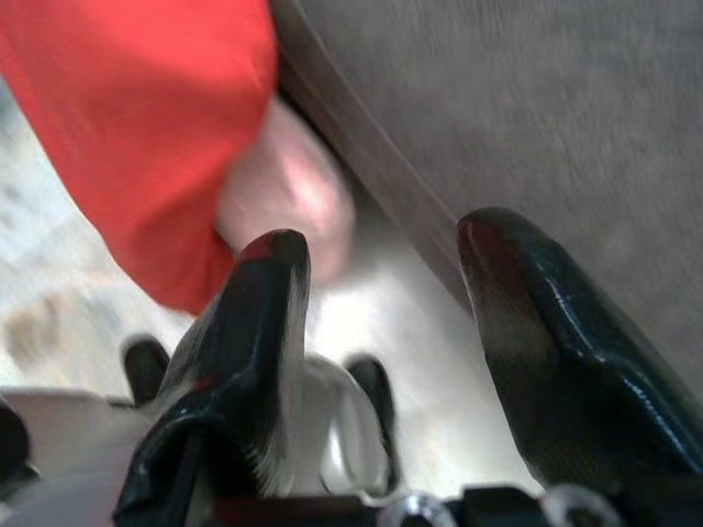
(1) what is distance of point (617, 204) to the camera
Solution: 19.5 cm.
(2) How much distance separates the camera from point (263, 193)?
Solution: Looks like 34.5 cm.
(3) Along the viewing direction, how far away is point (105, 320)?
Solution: 68.6 cm.
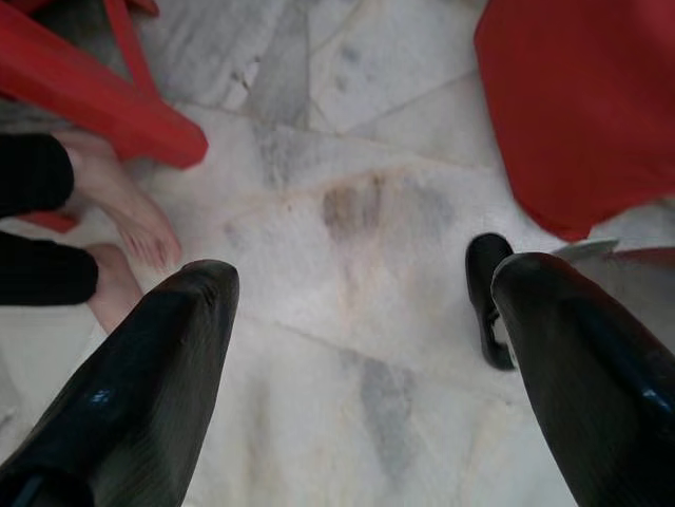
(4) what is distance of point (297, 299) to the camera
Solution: 65.9 cm.
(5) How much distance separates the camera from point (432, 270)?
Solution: Looks like 62.5 cm.
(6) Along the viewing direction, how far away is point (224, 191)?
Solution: 69.2 cm.
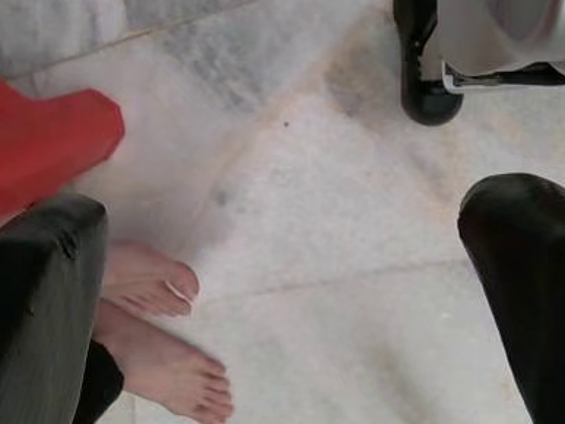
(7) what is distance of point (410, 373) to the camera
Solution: 67.8 cm.
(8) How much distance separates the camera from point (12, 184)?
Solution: Looks like 46.5 cm.
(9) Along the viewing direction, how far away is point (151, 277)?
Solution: 56.1 cm.
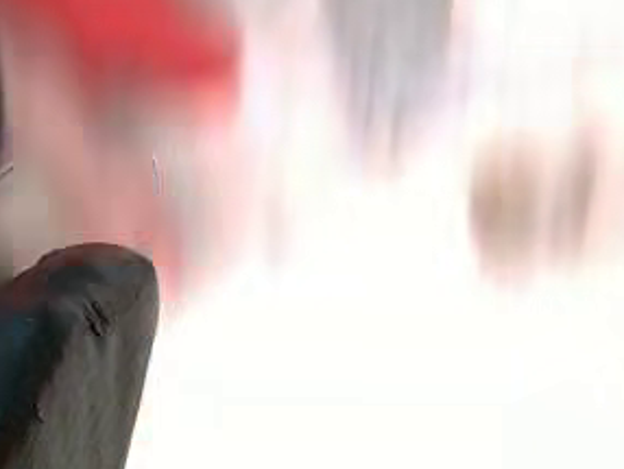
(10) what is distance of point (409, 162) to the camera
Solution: 67.9 cm.
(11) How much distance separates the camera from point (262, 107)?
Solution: Looks like 72.9 cm.
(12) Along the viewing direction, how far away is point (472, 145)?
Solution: 66.4 cm.
